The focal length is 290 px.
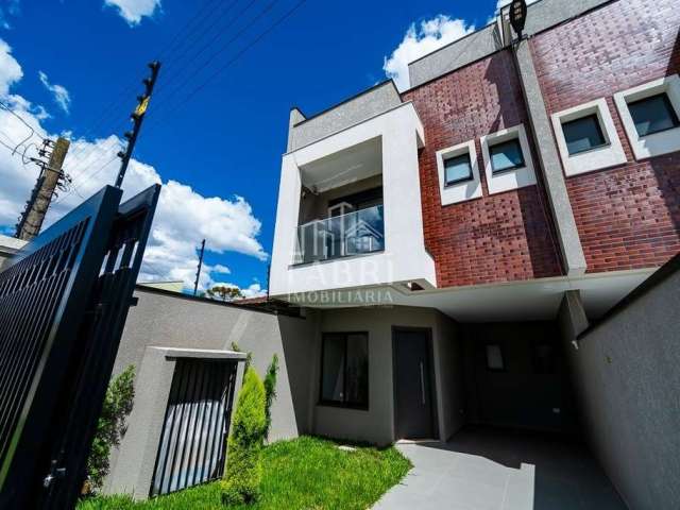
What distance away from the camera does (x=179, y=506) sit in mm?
3623

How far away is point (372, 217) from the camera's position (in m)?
6.11

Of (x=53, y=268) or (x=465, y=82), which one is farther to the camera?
(x=465, y=82)

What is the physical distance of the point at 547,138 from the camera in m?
5.17

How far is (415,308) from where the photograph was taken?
755 centimetres

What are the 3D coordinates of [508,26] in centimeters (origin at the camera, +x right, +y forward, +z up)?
(384, 653, 522)

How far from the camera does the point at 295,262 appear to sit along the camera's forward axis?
263 inches

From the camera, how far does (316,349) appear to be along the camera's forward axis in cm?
790

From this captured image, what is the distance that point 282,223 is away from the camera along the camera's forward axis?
23.2ft

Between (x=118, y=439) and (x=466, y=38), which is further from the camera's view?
(x=466, y=38)

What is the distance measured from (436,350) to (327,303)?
10.0ft

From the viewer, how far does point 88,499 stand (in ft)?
11.3

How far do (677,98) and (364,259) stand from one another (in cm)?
576

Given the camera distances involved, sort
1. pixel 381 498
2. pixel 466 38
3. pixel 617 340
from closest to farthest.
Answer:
pixel 617 340, pixel 381 498, pixel 466 38

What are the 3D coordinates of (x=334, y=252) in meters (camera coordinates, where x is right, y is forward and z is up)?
(-0.13, 6.28, 0.06)

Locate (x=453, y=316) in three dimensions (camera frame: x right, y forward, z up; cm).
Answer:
(341, 862, -184)

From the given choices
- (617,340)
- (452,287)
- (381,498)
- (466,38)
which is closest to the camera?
(617,340)

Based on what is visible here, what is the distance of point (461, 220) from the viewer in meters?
5.84

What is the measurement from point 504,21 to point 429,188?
4423 millimetres

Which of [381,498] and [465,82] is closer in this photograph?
[381,498]

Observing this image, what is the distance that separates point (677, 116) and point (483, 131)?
2840 mm

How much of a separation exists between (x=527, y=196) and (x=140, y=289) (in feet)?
22.5

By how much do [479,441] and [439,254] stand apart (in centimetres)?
481
